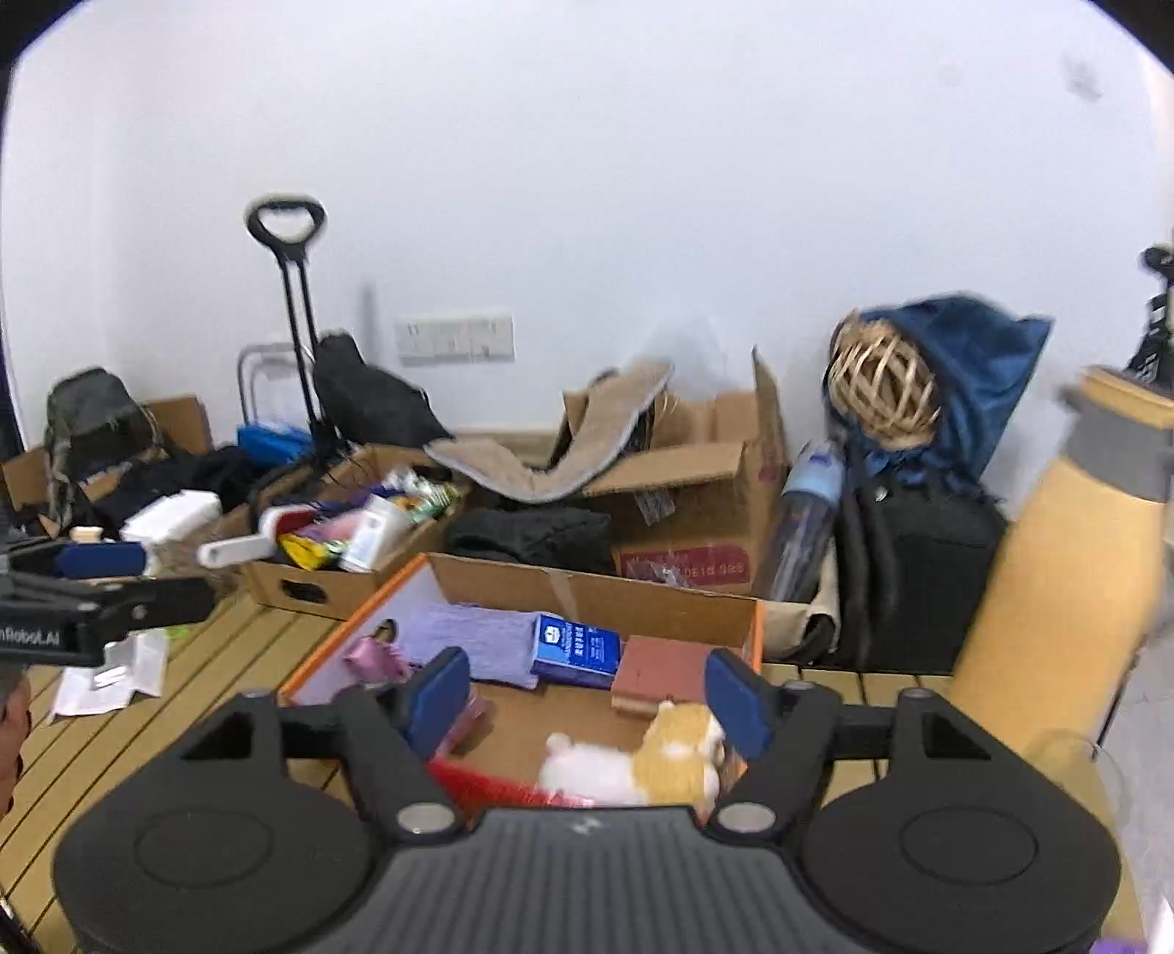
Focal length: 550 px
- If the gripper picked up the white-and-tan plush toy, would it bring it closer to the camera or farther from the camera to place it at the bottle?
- Farther.
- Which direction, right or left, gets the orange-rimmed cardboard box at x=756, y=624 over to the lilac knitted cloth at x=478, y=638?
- Left.
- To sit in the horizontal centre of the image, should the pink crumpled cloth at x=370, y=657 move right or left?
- Right.
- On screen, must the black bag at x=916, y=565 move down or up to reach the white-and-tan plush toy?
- Down.
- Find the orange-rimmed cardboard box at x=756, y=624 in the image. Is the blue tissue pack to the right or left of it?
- Left.
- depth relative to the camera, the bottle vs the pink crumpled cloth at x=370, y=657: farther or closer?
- Farther.
